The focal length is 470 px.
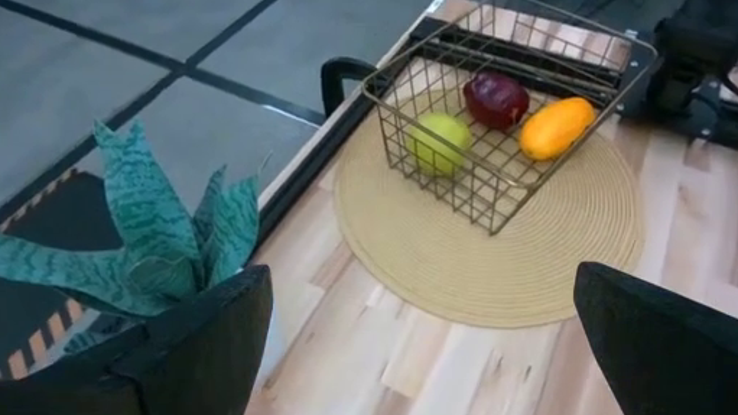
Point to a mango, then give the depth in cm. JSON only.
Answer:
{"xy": [555, 123], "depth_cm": 56.2}

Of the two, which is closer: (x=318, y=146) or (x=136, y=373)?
(x=136, y=373)

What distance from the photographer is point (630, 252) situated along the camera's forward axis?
50.7cm

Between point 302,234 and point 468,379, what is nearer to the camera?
point 468,379

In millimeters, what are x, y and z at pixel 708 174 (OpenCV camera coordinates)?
(427, -42, 571)

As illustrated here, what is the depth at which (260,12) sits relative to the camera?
2.565 metres

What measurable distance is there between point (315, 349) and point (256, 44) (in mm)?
2208

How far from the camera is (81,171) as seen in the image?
1.781 meters

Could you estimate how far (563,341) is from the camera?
0.450m

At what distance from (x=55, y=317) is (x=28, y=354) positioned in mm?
119

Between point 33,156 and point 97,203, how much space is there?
1.604 feet

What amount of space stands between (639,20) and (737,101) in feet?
6.536

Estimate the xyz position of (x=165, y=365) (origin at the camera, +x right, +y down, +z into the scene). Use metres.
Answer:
(-0.029, 0.022, 0.066)

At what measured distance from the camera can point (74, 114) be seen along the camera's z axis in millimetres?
2063

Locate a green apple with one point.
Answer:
[438,148]

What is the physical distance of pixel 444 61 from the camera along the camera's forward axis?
2.398ft

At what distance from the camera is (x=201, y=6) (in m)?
2.630

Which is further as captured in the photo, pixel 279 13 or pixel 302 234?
pixel 279 13

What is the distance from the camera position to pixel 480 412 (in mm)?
415

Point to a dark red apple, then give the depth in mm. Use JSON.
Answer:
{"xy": [496, 99], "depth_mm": 588}
